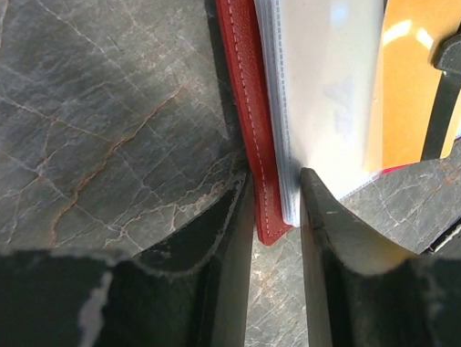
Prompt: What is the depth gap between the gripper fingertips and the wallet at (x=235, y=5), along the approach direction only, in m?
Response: 0.027

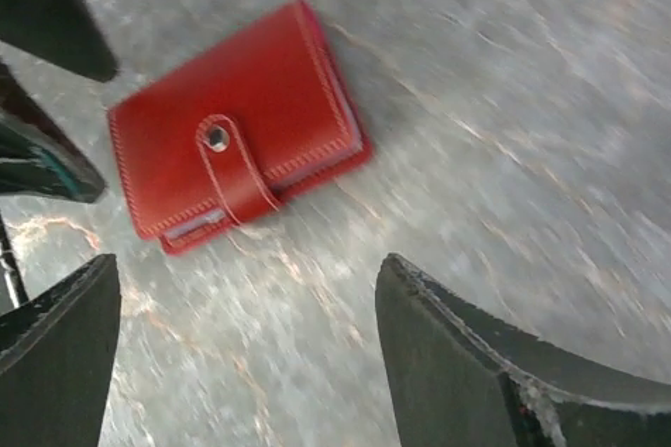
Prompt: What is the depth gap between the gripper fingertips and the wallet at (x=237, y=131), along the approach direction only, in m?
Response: 0.095

